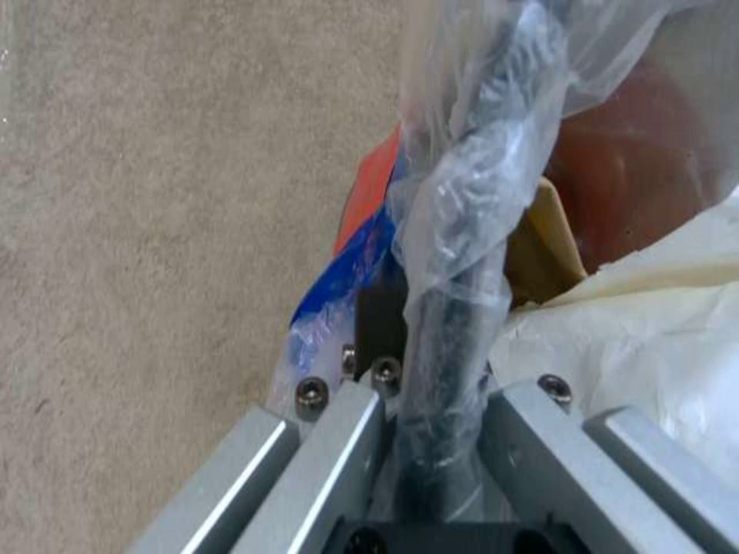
camera to the point at (131,101) distance pls
Answer in centimeters. Digits only.
=> 46.8
camera to the point at (216,117) distance pls
Answer in centimeters. Digits only.
=> 47.1
camera to the point at (55,88) distance pls
Answer in centimeters. Digits only.
=> 46.7
camera to the point at (265,161) distance pls
Answer in centimeters. Digits only.
=> 46.5
